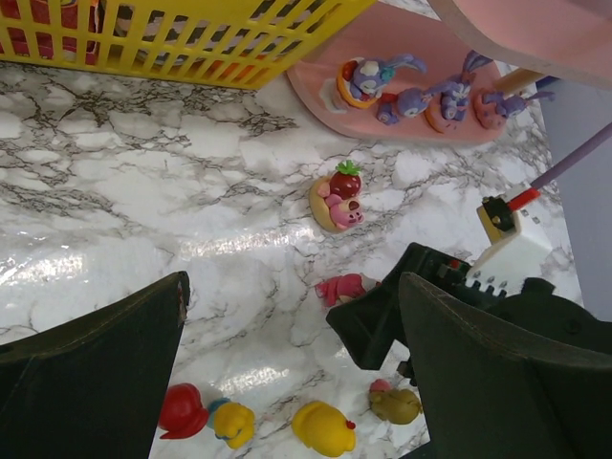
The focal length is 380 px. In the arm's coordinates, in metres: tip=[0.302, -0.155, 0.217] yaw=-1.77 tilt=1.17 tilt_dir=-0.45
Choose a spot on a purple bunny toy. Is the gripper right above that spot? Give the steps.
Purple bunny toy: pixel (373, 74)
Going straight down, the gripper lands at: (179, 302)
Offset right in the image: about 0.131 m
Offset up in the image: about 0.201 m
Image right, in the arm's axes = (cos(yaw), sin(yaw)) = (cos(-1.77), sin(-1.77)) = (-0.198, -0.980)
Image up, in the arm's axes = (-sin(yaw), cos(yaw)) = (0.980, -0.198)
Move = offset right * image right + offset up * image up = 0.131 * (-0.198, -0.980) + 0.201 * (0.980, -0.198) = (0.171, -0.168) m
New position = tip + move = (0.302, -0.155) + (0.171, -0.168) = (0.473, -0.323) m
Length of the move = sqrt(0.171^2 + (-0.168)^2) = 0.240 m
Lined up (within 0.02 m)? 0.240 >= 0.02, so no
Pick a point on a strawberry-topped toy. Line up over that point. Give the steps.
Strawberry-topped toy: pixel (335, 203)
Going straight down, the gripper lands at: (179, 302)
Offset right in the image: about 0.139 m
Offset up in the image: about 0.101 m
Image right, in the arm's axes = (cos(yaw), sin(yaw)) = (cos(-1.77), sin(-1.77)) = (-0.198, -0.980)
Image up, in the arm's axes = (-sin(yaw), cos(yaw)) = (0.980, -0.198)
Move = offset right * image right + offset up * image up = 0.139 * (-0.198, -0.980) + 0.101 * (0.980, -0.198) = (0.071, -0.156) m
New position = tip + move = (0.302, -0.155) + (0.071, -0.156) = (0.373, -0.311) m
Length of the move = sqrt(0.071^2 + (-0.156)^2) = 0.171 m
Already lined up (within 0.02 m)? 0.171 >= 0.02, so no
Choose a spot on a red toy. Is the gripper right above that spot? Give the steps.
Red toy: pixel (184, 416)
Going straight down, the gripper lands at: (179, 302)
Offset right in the image: about -0.001 m
Offset up in the image: about -0.082 m
Image right, in the arm's axes = (cos(yaw), sin(yaw)) = (cos(-1.77), sin(-1.77)) = (-0.198, -0.980)
Image up, in the arm's axes = (-sin(yaw), cos(yaw)) = (0.980, -0.198)
Move = offset right * image right + offset up * image up = -0.001 * (-0.198, -0.980) + (-0.082) * (0.980, -0.198) = (-0.080, 0.017) m
New position = tip + move = (0.302, -0.155) + (-0.080, 0.017) = (0.222, -0.138) m
Length of the move = sqrt((-0.080)^2 + 0.017^2) = 0.082 m
Lined up (within 0.02 m)? 0.082 >= 0.02, so no
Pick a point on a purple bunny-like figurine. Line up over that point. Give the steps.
Purple bunny-like figurine: pixel (455, 99)
Going straight down, the gripper lands at: (179, 302)
Offset right in the image: about 0.298 m
Offset up in the image: about 0.252 m
Image right, in the arm's axes = (cos(yaw), sin(yaw)) = (cos(-1.77), sin(-1.77)) = (-0.198, -0.980)
Image up, in the arm's axes = (-sin(yaw), cos(yaw)) = (0.980, -0.198)
Move = offset right * image right + offset up * image up = 0.298 * (-0.198, -0.980) + 0.252 * (0.980, -0.198) = (0.188, -0.342) m
New position = tip + move = (0.302, -0.155) + (0.188, -0.342) = (0.490, -0.497) m
Length of the move = sqrt(0.188^2 + (-0.342)^2) = 0.390 m
Already lined up (within 0.02 m)? 0.390 >= 0.02, so no
